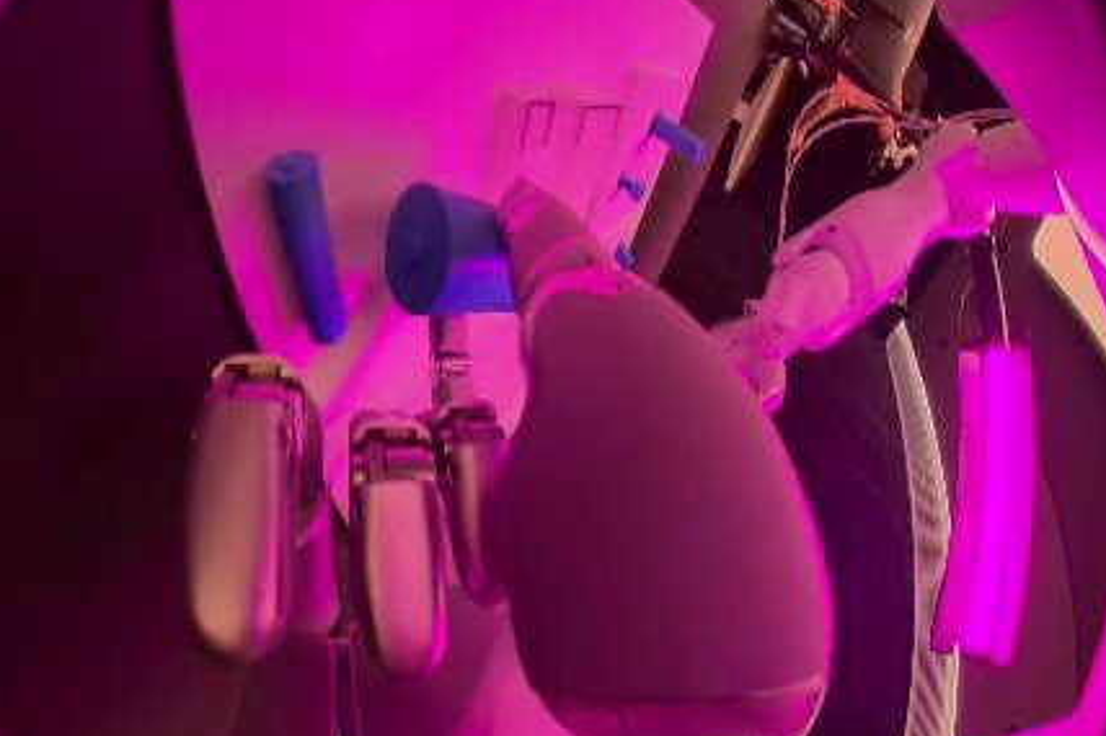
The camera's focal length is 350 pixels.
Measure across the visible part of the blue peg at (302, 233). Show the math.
Real size ≈ 4.7 cm
Opposite edges: (288, 153), (321, 341)
Size in pixels = √((321 - 288)² + (341 - 153)²) = 191 px
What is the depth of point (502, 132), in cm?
13.3
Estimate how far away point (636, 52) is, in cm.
17.7
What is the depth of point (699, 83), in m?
0.299
